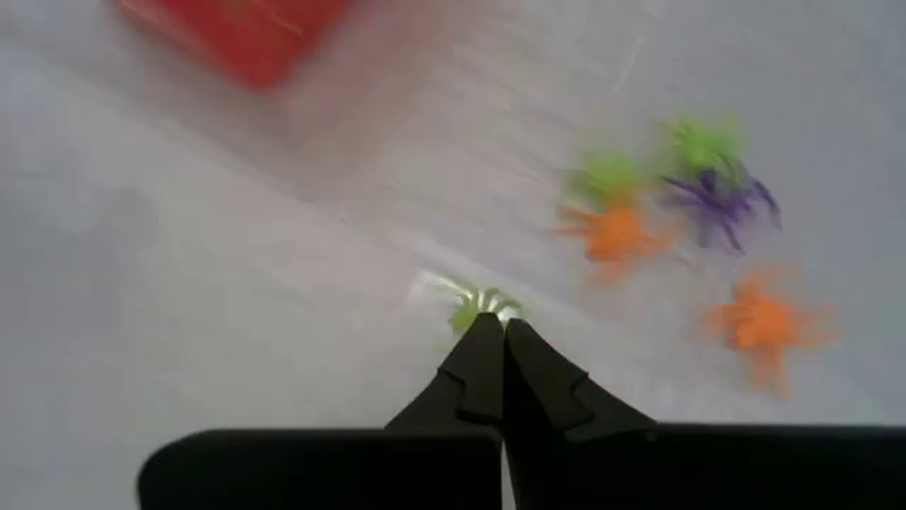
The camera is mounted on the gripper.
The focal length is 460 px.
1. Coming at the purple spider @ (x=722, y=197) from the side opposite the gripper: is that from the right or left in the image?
right
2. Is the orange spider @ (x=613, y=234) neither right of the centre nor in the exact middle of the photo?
no
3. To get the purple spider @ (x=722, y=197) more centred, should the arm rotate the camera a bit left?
no
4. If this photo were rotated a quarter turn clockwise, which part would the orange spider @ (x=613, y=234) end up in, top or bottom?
bottom
